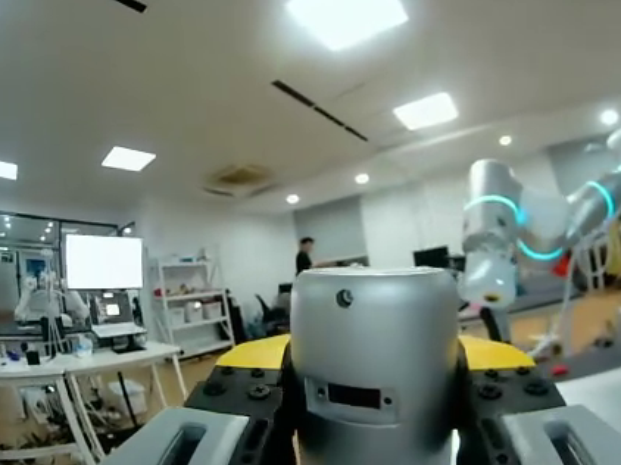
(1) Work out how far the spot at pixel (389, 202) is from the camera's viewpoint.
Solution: 5487 millimeters.
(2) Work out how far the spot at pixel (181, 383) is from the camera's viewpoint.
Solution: 1706 millimeters.
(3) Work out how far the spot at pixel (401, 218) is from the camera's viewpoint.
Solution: 5361 millimeters.
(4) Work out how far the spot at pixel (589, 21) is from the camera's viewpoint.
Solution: 1283 millimeters.
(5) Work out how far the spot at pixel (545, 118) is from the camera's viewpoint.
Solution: 3025 millimeters.
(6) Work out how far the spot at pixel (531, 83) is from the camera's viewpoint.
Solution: 2344 millimeters.
